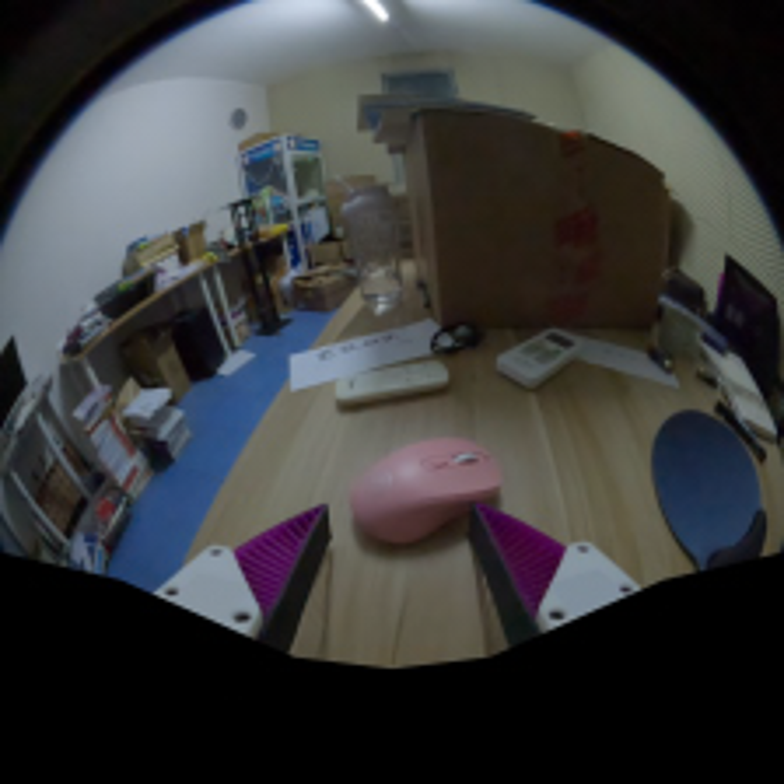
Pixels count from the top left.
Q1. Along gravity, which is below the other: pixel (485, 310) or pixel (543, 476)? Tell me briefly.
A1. Pixel (543, 476) is lower.

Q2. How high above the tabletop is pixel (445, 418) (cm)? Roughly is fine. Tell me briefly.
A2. It's 0 cm up.

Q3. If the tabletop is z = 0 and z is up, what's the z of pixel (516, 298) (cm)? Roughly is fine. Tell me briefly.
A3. It's 5 cm up.

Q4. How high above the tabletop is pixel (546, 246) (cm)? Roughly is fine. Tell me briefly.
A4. It's 13 cm up.

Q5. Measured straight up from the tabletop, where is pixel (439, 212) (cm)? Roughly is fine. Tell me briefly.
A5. Its height is 17 cm.

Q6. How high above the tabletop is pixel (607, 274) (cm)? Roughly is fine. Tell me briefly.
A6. It's 9 cm up.

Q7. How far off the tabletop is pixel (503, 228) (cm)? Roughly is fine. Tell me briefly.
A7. It's 15 cm up.

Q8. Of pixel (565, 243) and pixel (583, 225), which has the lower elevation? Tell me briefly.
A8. Pixel (565, 243) is lower.

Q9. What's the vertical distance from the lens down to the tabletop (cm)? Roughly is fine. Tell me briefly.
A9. The camera is at 20 cm.

